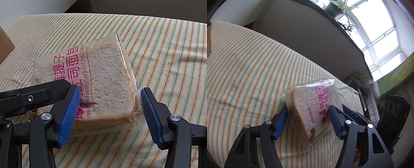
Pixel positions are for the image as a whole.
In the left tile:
* **the surface at column 152, row 100 range from camera (millimeters):** 95
* **estimated depth of the surface at column 153, row 118 (millimeters):** 84
* **the surface at column 180, row 87 depth estimate (millimeters):** 139
